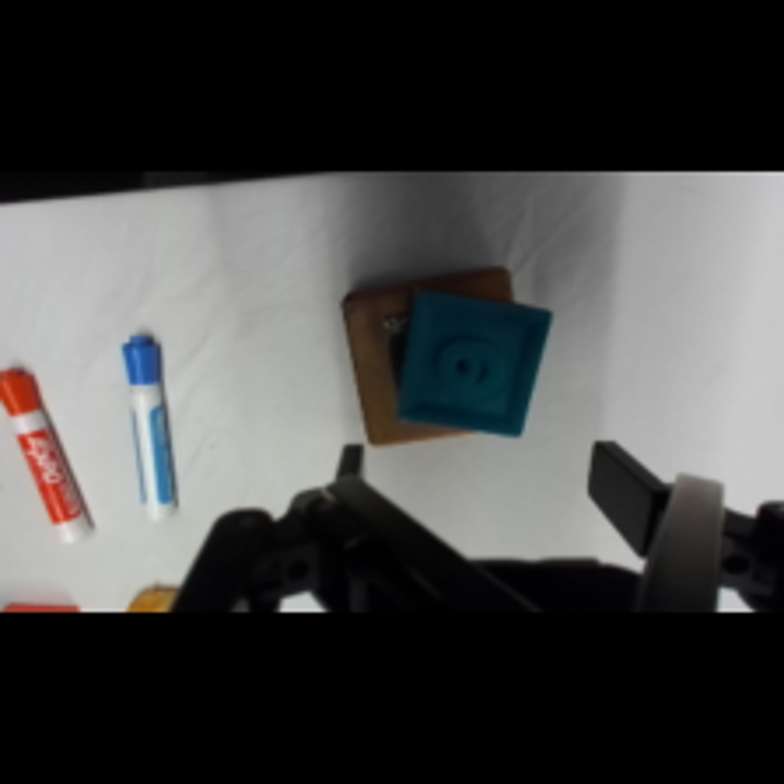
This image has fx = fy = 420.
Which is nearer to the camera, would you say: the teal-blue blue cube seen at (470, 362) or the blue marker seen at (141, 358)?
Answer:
the teal-blue blue cube
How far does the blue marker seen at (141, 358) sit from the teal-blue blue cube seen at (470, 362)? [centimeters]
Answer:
19.6 cm
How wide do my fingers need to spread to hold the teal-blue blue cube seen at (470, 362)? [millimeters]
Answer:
64 mm
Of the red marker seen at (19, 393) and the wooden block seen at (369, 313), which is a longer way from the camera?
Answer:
the red marker
